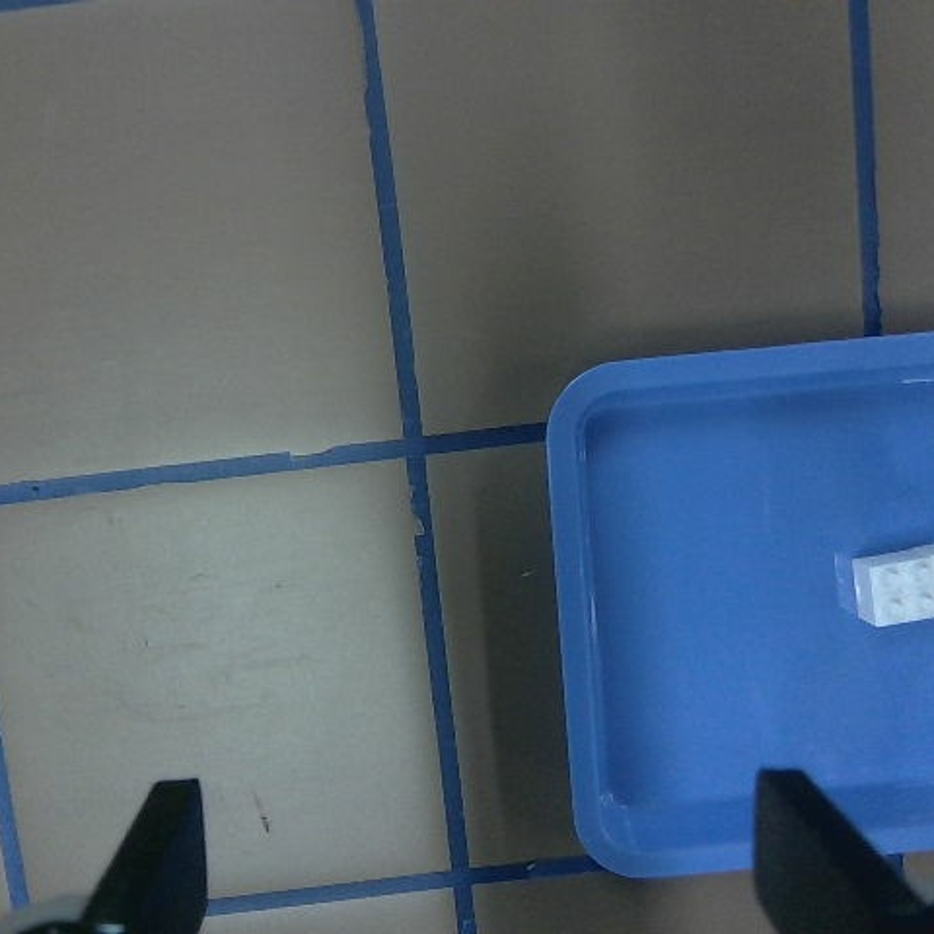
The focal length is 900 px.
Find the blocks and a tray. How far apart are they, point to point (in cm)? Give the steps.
Blocks: pixel (927, 580), depth ≈ 45.9 cm
Tray: pixel (691, 643), depth ≈ 48.0 cm
Difference in the image plane ≈ 11.9 cm
Depth difference = 48.0 − 45.9 = 2.1 cm
Straight-line distance = √(difference in the image plane² + depth difference²) = √(11.9² + 2.1²) = 12.1 cm
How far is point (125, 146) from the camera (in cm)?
44.7
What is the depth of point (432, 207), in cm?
45.3
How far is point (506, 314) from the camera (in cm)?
45.9
